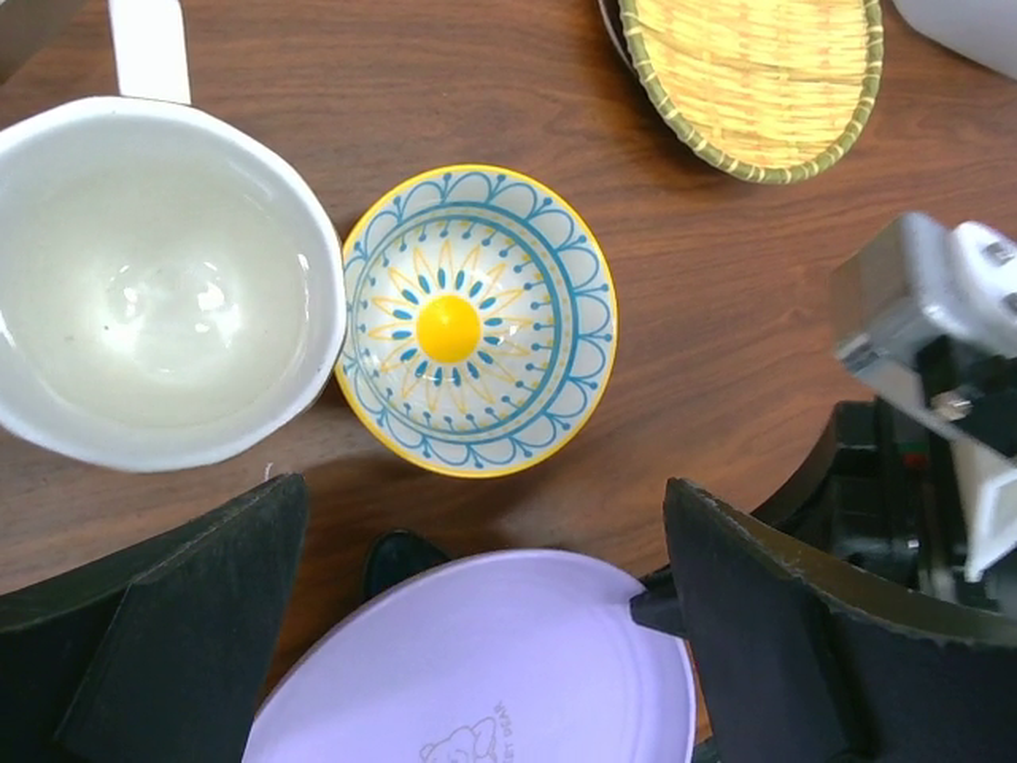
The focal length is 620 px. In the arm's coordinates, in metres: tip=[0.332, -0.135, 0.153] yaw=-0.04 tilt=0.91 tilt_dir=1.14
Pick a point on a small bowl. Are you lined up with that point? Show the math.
Small bowl: at (474, 366)
Going straight down, the gripper lands at: (387, 447)
Gap right in the picture ≈ 0.053 m
Gap up in the picture ≈ 0.030 m
Picture right, in the arm's axes = (cos(yaw), sin(yaw)) = (cos(-0.04), sin(-0.04)) = (0.999, -0.040)
Picture up, in the arm's axes = (-sin(yaw), cos(yaw)) = (0.040, 0.999)
Move = gap right × picture right + gap up × picture up = 0.053 × (0.999, -0.040) + 0.030 × (0.040, 0.999) = (0.054, 0.028) m
Goal = tip + move = (0.332, -0.135) + (0.054, 0.028) = (0.386, -0.107) m
Distance to move = √(0.054² + 0.028²) = 0.061 m
Lined up (within 0.02 m)? 0.061 ≥ 0.02, so no
